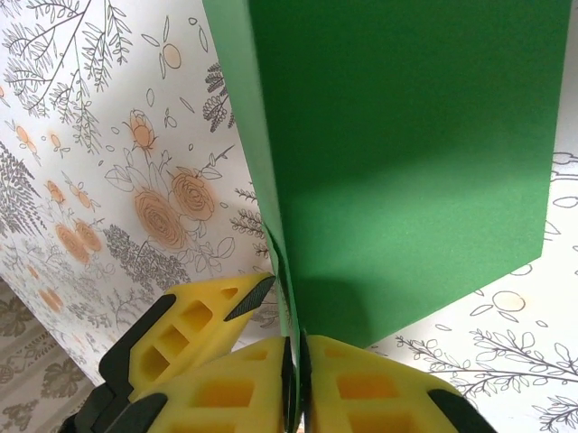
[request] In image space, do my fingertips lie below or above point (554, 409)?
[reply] above
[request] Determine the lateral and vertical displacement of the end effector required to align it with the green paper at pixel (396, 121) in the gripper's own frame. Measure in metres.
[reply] 0.029 metres to the right; 0.054 metres up
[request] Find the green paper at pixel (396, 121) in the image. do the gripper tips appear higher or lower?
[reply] lower
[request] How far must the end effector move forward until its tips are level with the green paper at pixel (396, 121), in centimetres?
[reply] 3.4 centimetres
